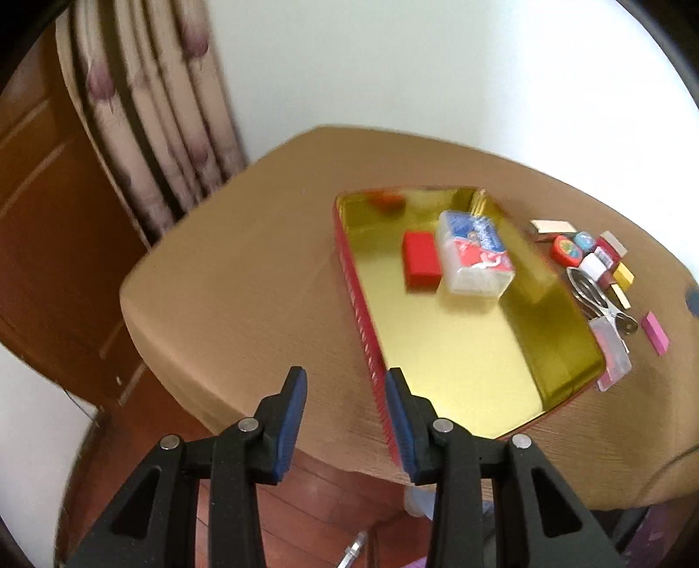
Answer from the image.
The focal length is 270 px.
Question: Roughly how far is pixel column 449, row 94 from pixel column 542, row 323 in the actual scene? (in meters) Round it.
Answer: That's roughly 0.48 meters.

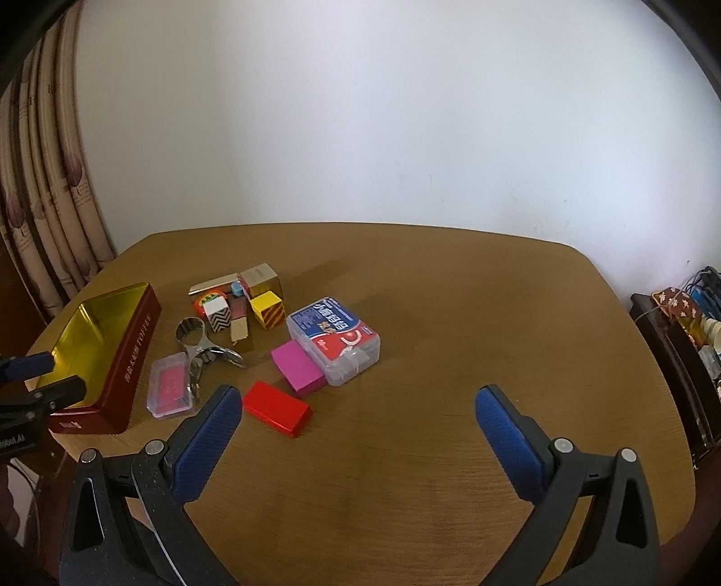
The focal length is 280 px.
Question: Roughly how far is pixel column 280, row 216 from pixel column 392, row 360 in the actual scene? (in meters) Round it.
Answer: That's roughly 0.40 meters.

